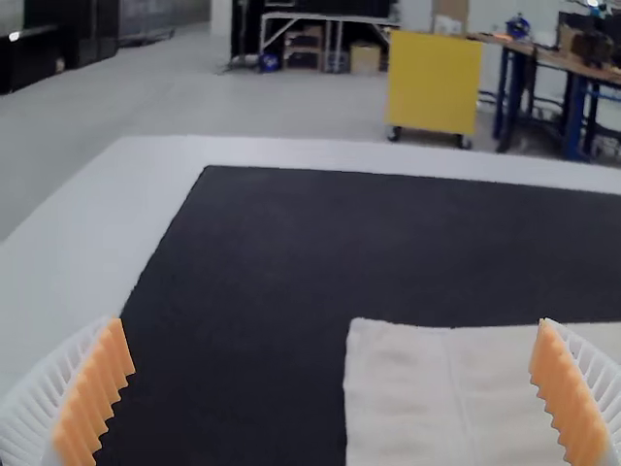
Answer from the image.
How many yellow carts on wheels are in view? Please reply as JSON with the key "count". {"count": 1}
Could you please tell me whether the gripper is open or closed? The gripper is open.
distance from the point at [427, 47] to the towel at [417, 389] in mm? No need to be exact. roughly 3811 millimeters
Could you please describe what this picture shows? A gripper with orange ridged pads is over a white table with a black mat and a pale cloth on it, with a workshop in the background.
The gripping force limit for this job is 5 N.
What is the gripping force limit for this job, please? The gripping force limit is 5 N.
